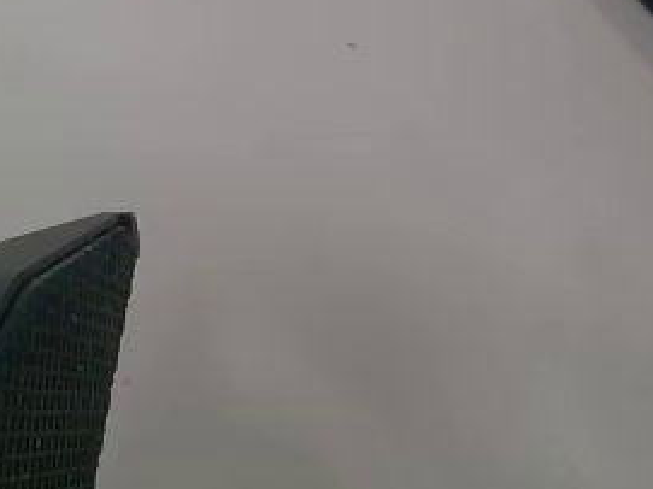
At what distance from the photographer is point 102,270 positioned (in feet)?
0.309

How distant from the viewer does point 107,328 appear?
3.76 inches

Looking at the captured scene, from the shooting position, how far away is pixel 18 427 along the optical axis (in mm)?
73

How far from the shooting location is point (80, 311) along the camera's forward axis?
0.287 feet

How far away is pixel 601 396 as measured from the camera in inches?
5.20

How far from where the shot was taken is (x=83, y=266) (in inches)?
3.47

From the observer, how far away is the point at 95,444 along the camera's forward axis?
0.093m
